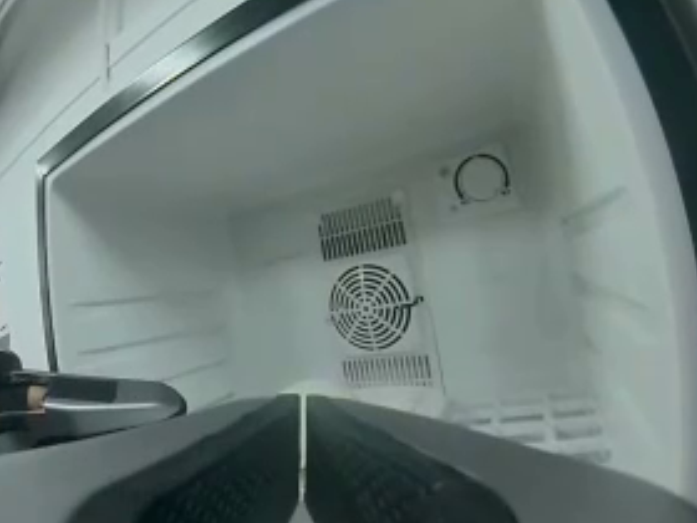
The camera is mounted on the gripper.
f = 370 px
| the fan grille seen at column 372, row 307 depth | 33.4 centimeters. |
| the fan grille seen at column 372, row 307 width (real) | 8.1 centimeters. |
